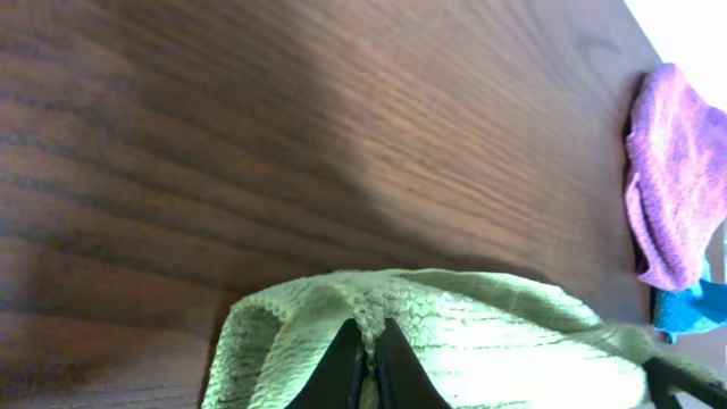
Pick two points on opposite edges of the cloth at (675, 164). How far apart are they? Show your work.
Physical size ~ 24.9 cm
Endpoints: (675, 66), (675, 290)
Size in the image = 290 - 66 = 224 px
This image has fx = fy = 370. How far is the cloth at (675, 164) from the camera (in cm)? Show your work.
Depth = focal length * physical size / size in the image = 370 * 24.9 / 224 = 41.1 cm
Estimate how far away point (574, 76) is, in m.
0.299
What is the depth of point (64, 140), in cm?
9.5
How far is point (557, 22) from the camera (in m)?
0.283
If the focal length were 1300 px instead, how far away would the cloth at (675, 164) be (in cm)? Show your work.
Depth = focal length * physical size / size in the image = 1300 * 24.9 / 224 = 144.5 cm
